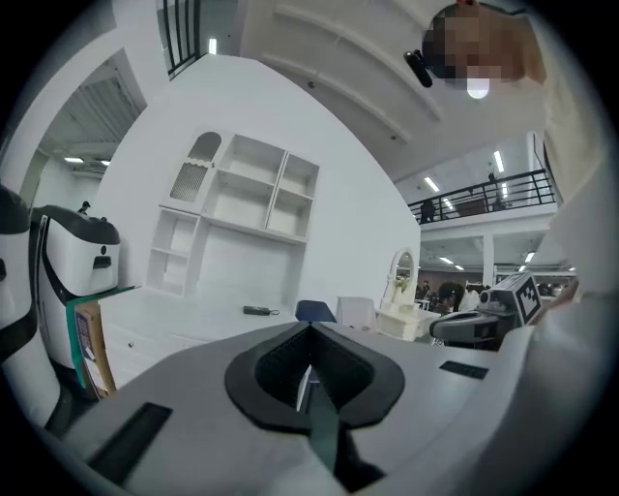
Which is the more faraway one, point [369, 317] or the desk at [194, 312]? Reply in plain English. From the camera's viewpoint, the farther of point [369, 317] and the desk at [194, 312] is point [369, 317].
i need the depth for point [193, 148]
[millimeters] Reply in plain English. Along the camera's viewing axis, point [193, 148] is 703 mm out.
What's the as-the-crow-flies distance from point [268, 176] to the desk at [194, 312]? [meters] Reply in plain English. The direct distance between point [268, 176] and the desk at [194, 312] works out to 1.123 m.
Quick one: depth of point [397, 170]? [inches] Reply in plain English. Point [397, 170] has a depth from the camera of 189.3 in.
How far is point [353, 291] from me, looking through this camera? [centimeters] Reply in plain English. Point [353, 291] has a depth from the camera of 145.2 cm.
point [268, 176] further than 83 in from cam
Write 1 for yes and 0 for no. 0
